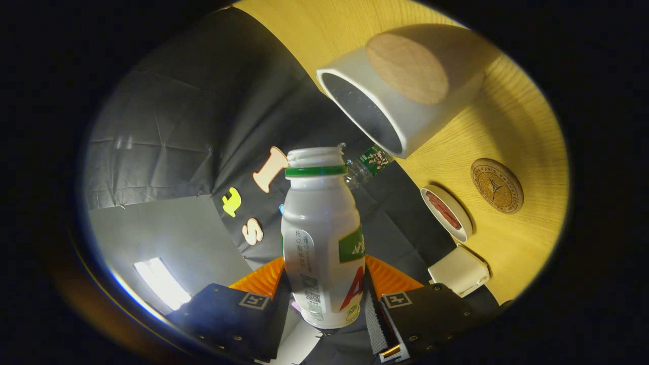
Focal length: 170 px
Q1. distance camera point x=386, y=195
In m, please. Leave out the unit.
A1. 0.701

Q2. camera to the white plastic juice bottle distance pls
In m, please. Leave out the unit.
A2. 0.082

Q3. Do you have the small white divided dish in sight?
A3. No

